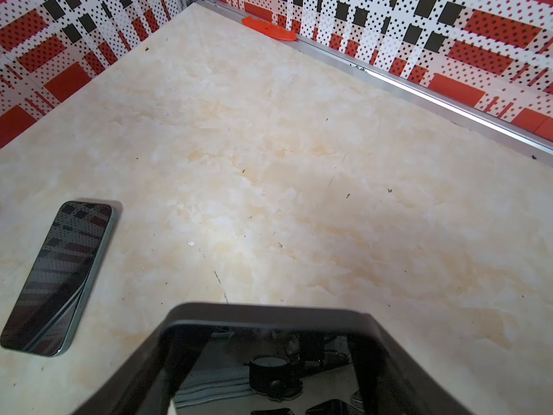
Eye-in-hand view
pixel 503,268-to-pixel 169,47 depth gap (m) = 0.150
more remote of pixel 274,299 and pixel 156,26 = pixel 156,26
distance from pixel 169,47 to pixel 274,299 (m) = 0.419
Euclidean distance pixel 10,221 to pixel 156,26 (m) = 0.428
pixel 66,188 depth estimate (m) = 0.291
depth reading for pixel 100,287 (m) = 0.243
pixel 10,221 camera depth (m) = 0.275
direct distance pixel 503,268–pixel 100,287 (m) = 0.414
